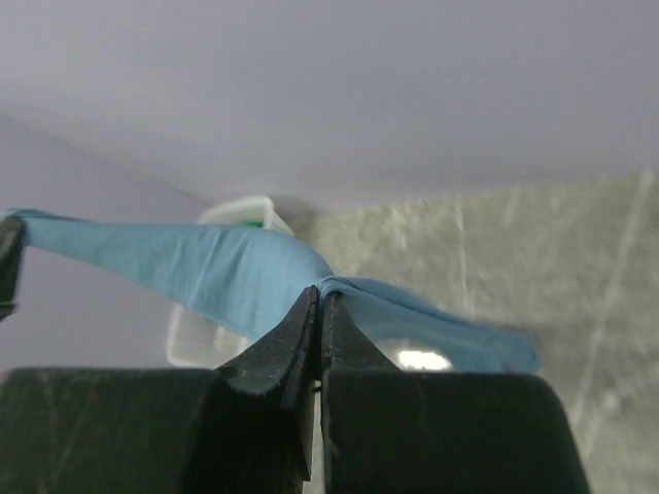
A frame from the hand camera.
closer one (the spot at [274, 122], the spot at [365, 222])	the spot at [274, 122]
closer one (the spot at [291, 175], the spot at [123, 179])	the spot at [291, 175]
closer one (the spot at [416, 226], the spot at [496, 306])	the spot at [496, 306]
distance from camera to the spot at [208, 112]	54 centimetres
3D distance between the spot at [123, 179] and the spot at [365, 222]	51 centimetres
